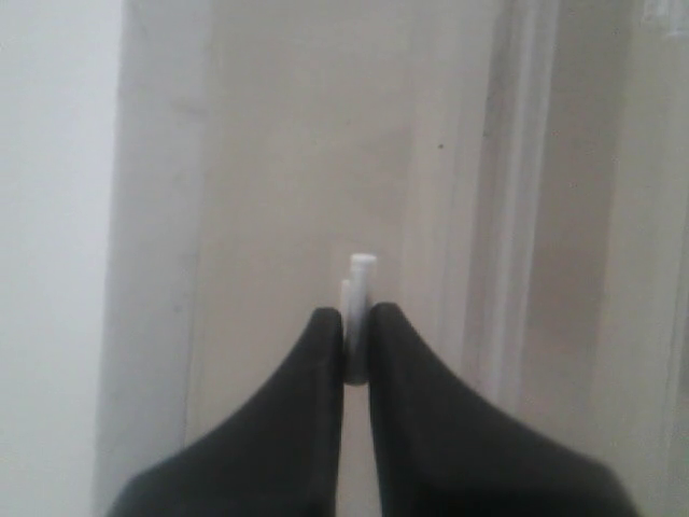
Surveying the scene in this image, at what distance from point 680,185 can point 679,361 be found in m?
0.06

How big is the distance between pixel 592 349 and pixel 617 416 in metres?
0.02

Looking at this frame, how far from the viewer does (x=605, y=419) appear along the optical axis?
0.544 feet

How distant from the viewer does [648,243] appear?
0.549 ft

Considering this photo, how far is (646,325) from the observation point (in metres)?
0.17

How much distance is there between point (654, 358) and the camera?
169 mm

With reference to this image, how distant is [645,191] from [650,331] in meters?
0.04

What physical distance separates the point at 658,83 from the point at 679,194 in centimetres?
3.5

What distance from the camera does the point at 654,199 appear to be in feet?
0.55

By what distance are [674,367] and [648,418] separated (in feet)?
0.06

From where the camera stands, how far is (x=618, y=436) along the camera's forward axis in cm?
16.8

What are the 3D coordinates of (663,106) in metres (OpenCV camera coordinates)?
(0.098, -0.039, 0.163)

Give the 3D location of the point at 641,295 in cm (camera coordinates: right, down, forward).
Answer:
(9.4, 1.9, 16.8)

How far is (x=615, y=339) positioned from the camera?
0.17 metres

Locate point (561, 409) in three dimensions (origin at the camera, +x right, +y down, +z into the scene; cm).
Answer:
(6.7, 5.3, 16.2)

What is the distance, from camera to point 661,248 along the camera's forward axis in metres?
0.17

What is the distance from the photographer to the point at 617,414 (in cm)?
16.7

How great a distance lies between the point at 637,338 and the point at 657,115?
69 mm
